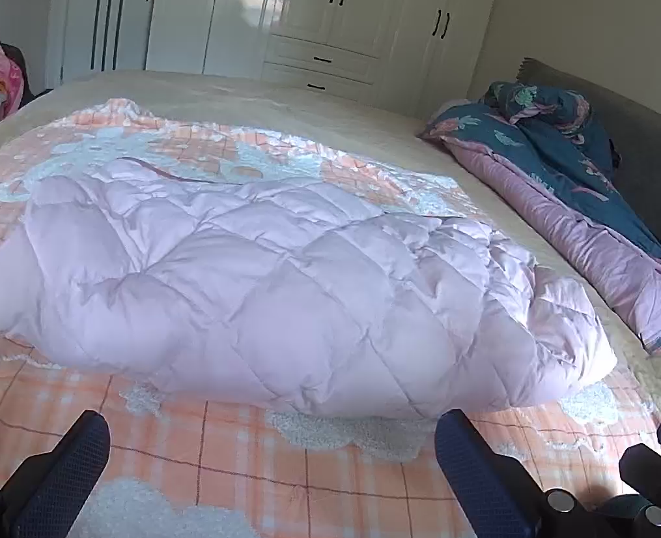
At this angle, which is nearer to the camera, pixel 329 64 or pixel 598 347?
pixel 598 347

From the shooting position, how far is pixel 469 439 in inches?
3.68

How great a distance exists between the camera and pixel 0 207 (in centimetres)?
39.9

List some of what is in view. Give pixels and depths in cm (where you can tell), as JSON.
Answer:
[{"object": "orange checked blanket", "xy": [205, 509], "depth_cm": 21.3}, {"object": "bed", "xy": [153, 87]}]

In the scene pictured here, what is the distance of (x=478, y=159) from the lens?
4.036ft

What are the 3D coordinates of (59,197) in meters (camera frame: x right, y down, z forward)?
(-0.194, -0.057, 0.241)

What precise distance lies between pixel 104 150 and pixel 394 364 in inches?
25.30

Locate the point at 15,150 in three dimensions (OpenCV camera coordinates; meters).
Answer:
(-0.557, -0.234, 0.541)

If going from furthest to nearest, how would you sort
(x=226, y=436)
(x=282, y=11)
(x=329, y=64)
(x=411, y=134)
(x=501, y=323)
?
(x=329, y=64), (x=282, y=11), (x=411, y=134), (x=501, y=323), (x=226, y=436)

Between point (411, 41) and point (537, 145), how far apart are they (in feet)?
5.967

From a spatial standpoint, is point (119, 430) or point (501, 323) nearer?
point (119, 430)

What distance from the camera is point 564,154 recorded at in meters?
1.194

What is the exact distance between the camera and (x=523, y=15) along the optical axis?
89.33 inches

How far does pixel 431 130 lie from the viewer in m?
1.507

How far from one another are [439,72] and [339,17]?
0.888m

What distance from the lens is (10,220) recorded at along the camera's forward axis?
0.383 m

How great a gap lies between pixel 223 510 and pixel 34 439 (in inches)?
5.46

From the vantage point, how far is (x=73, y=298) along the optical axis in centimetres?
19.7
